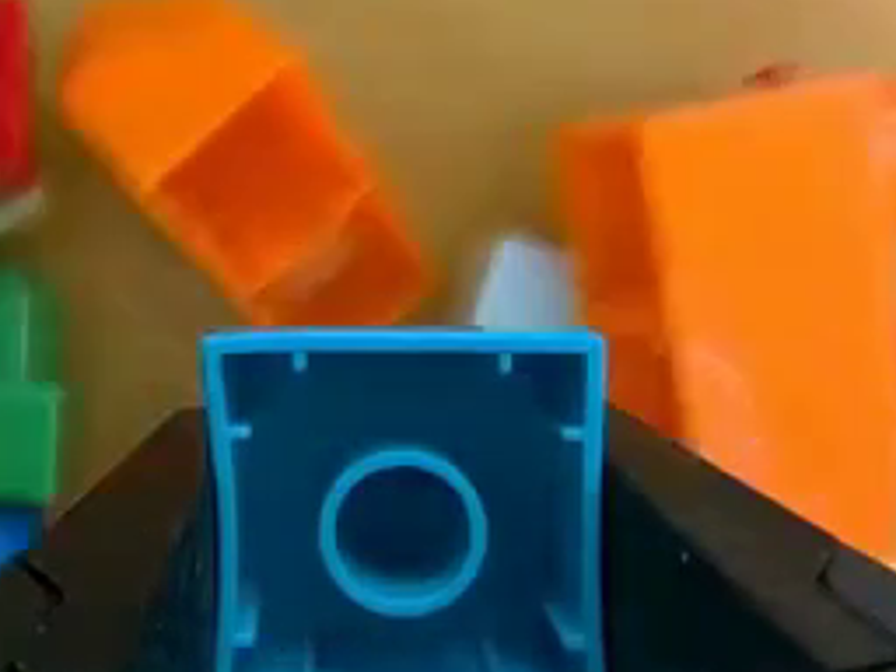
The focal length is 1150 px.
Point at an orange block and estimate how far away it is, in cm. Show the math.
Pixel: (194, 106)
Edge pixels: (170, 233), (321, 97)
Apparent span = √((321 - 170)² + (233 - 97)²) = 203 px
Actual span ≈ 3.2 cm
Depth = focal length × actual span / apparent span = 1150 × 3.2 / 203 = 18.1 cm
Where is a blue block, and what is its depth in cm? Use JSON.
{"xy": [404, 442], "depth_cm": 9.4}
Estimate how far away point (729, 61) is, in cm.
23.3
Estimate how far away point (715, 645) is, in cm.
7.2
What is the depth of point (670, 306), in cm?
16.7
